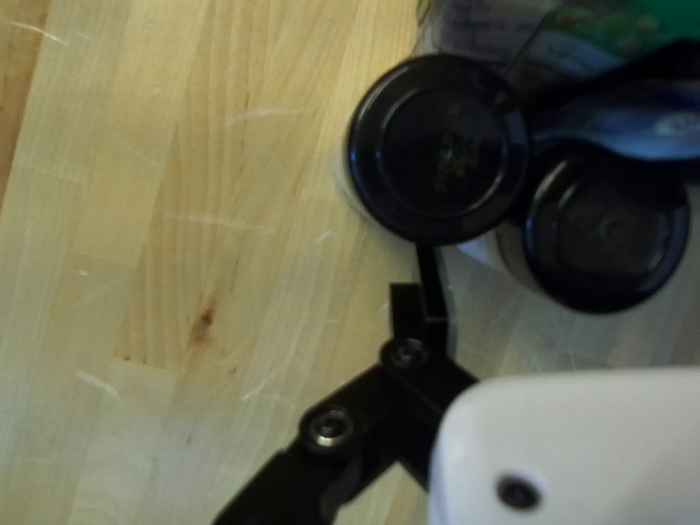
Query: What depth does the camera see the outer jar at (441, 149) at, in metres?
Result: 0.12
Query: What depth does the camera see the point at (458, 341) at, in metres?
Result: 0.24
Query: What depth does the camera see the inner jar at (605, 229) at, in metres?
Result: 0.12
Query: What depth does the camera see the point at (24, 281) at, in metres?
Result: 0.22
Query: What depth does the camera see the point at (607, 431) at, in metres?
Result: 0.08
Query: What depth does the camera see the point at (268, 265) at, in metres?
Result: 0.23
